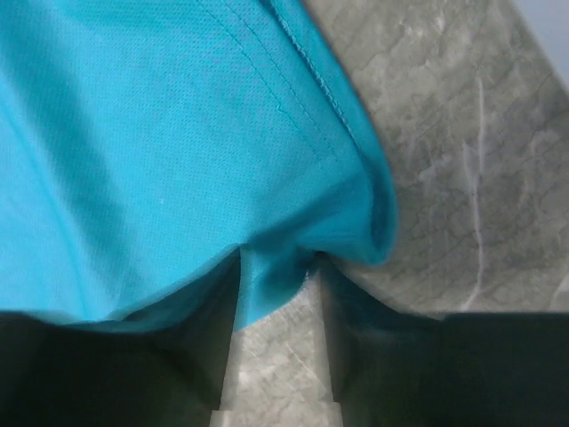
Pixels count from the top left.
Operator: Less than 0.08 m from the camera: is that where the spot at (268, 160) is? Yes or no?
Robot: no
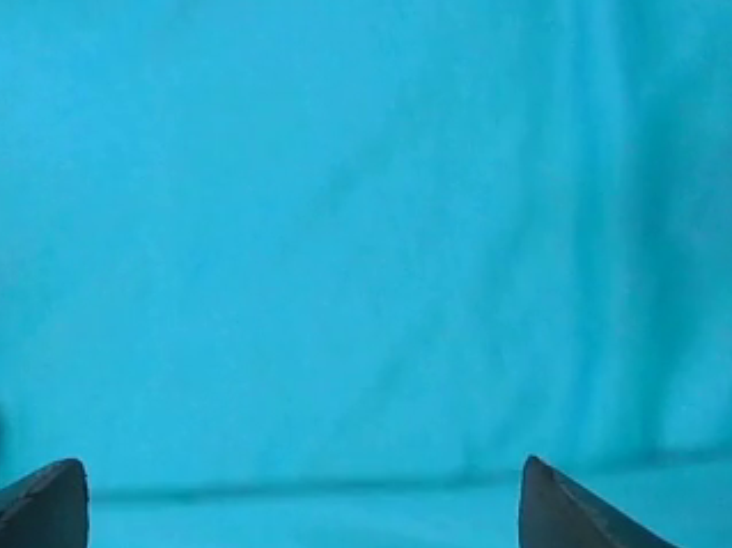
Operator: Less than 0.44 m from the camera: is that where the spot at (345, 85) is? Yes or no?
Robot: yes
